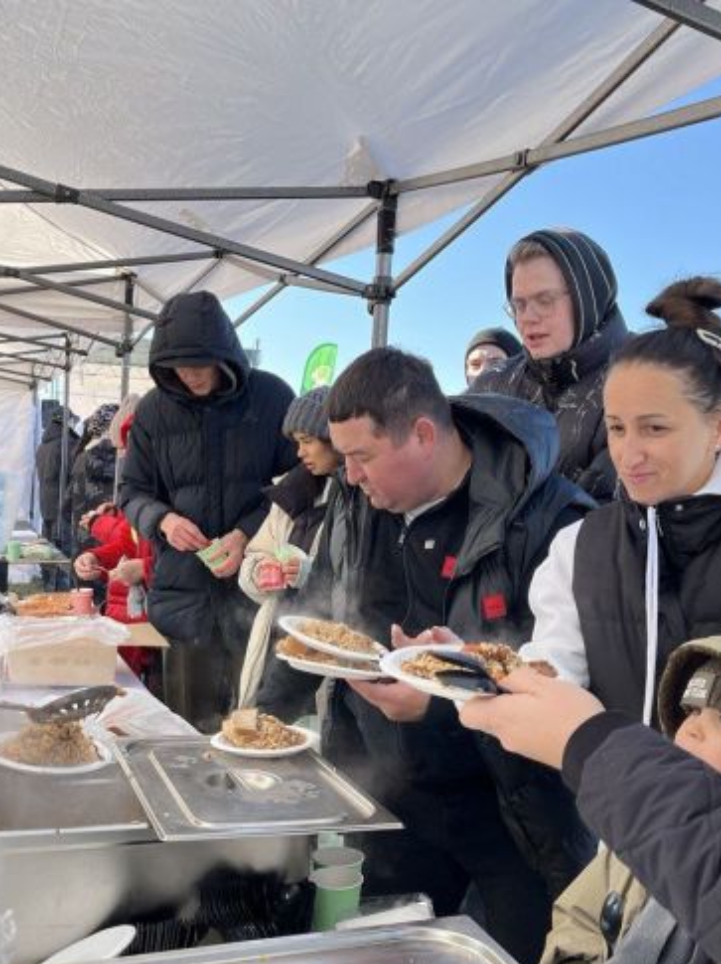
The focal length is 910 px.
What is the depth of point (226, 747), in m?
1.896
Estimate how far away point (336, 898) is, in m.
1.427
